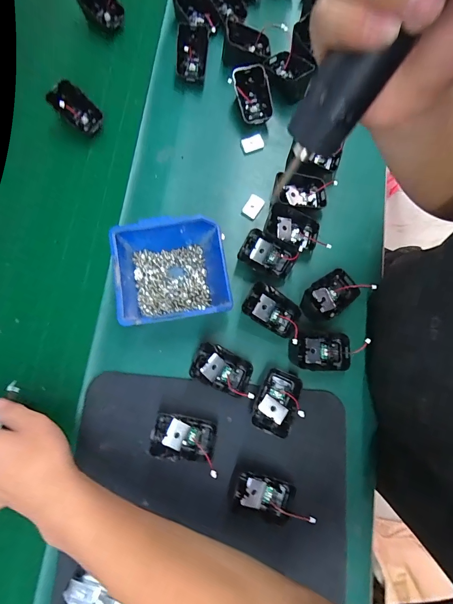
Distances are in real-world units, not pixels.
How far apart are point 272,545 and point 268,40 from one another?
63.5cm

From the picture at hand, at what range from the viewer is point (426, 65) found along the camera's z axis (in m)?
0.163

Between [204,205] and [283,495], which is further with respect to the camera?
[204,205]

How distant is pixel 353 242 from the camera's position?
1.397ft

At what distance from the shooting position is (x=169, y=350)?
1.304 feet

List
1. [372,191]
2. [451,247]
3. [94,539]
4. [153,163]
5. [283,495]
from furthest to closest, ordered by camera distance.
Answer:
[153,163] → [372,191] → [283,495] → [451,247] → [94,539]

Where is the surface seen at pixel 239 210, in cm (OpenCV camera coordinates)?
(1.7, -12.3, 43.7)

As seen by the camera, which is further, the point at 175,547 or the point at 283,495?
the point at 283,495

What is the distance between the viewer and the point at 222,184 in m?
0.445

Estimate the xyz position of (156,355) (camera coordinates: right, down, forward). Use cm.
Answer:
(-8.5, 6.5, 39.4)

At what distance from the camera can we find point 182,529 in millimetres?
270

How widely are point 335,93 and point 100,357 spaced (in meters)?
0.343

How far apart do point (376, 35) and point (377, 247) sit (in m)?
0.312

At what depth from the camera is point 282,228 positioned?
1.324 feet

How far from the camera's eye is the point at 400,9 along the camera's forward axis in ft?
0.434

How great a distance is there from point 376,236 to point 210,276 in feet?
0.715

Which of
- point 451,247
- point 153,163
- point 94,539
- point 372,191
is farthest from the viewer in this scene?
point 153,163

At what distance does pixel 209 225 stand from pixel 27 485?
0.984ft

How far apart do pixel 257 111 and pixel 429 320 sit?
35.3 cm

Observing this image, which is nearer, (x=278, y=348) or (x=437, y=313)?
(x=437, y=313)

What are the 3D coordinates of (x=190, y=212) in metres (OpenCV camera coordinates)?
(-0.049, -0.122, 0.441)

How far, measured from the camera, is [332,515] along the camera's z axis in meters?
0.337

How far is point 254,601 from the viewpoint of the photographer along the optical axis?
0.746ft
